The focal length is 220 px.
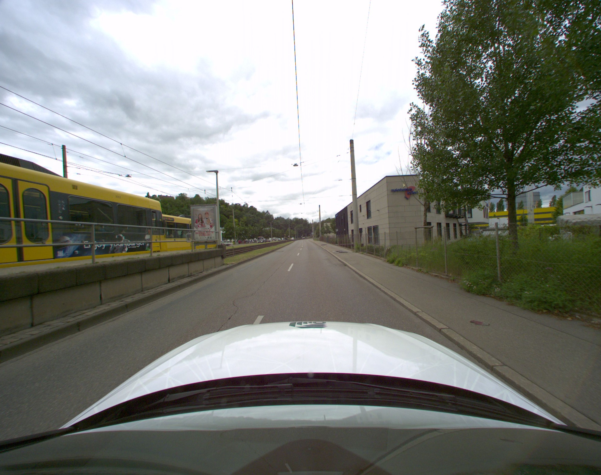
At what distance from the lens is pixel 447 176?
7072mm

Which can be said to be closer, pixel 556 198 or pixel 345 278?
pixel 345 278

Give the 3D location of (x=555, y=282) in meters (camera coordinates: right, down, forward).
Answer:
(4.59, 0.83, 4.11)

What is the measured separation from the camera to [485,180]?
6369mm

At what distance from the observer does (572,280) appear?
4.18m

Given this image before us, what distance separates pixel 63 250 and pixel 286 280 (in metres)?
6.66

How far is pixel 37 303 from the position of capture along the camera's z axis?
12.4ft

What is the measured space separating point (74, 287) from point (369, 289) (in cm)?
674

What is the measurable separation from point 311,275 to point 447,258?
4794mm

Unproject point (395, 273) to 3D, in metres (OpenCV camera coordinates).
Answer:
(3.46, 1.40, 8.58)

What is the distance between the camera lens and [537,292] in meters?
4.09

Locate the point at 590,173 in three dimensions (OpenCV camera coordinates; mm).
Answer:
(7564, -1642, 5954)

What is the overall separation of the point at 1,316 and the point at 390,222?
24.1 m

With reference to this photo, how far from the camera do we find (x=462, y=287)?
19.0 ft

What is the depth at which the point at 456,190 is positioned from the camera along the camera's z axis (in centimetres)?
683

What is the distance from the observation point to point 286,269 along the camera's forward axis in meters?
11.0

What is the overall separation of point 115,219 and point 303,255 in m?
13.6

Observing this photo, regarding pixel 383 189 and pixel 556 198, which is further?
pixel 556 198

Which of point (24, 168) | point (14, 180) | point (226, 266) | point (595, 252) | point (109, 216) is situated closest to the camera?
point (595, 252)

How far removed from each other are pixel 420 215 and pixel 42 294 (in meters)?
25.6

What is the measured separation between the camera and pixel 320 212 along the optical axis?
78.5m

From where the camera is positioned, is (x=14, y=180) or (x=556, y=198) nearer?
(x=14, y=180)

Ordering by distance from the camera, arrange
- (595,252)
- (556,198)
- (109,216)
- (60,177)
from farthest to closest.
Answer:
(556,198) > (109,216) > (60,177) > (595,252)
